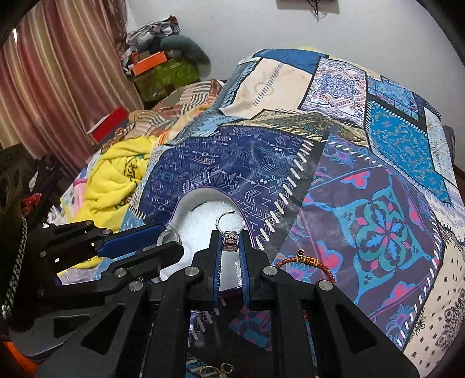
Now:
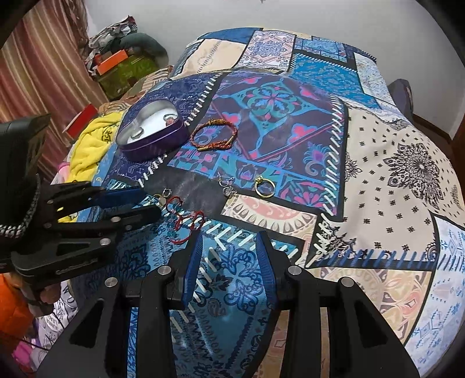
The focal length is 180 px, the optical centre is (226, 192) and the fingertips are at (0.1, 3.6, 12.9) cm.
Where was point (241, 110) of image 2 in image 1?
[344, 247]
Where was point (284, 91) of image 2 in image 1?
[397, 215]
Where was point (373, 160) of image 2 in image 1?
[437, 314]
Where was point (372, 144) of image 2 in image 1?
[445, 297]
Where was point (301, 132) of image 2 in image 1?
[399, 293]
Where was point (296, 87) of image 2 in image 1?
[404, 199]
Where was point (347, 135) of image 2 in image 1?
[432, 287]
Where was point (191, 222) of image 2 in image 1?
out of view
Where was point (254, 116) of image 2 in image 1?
[359, 261]
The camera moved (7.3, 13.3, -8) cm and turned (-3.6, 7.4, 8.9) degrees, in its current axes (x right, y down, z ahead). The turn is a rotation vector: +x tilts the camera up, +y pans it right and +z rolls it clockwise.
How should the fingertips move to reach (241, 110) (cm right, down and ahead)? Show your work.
In image 1: (344, 247)
Lens distortion: too large to triangulate
Depth by eye ≈ 22.1 cm
Right of the camera ≈ 1.9 cm
Down from the camera ≈ -10.9 cm
From the fingertips = (right, down, depth) - fingertips = (1.9, -10.9, 22.1) - (0.1, 3.6, 12.9) = (1.8, -14.5, 9.2) cm
Is that point where the fingertips would close? no
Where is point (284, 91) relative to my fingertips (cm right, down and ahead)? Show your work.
In image 1: (397, 215)
Lens distortion: too large to triangulate
Depth by eye ≈ 22.0 cm
Right of the camera ≈ 8.4 cm
Down from the camera ≈ -14.5 cm
From the fingertips = (right, down, depth) - fingertips = (8.4, -14.5, 22.0) - (0.1, 3.6, 12.9) = (8.3, -18.1, 9.1) cm
Is that point where the fingertips would close? no
